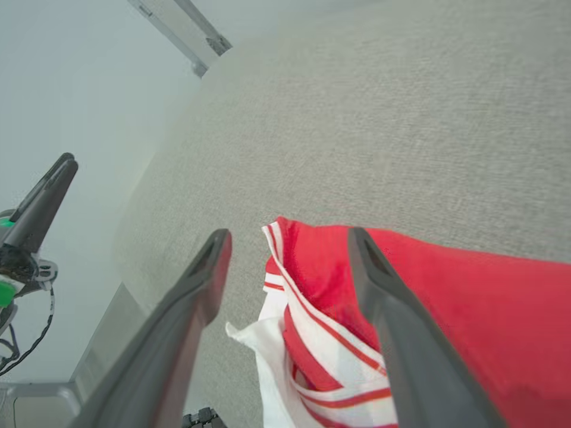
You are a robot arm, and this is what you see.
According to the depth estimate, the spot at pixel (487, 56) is 21.7 cm from the camera.
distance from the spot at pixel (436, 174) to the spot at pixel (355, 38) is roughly 20.9 cm
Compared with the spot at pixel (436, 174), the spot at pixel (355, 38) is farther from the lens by 12.1 cm.
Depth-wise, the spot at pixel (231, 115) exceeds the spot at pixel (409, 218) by 22.4 cm.
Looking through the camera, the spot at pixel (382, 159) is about 23.4 cm away.
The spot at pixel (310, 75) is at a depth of 34.3 cm.
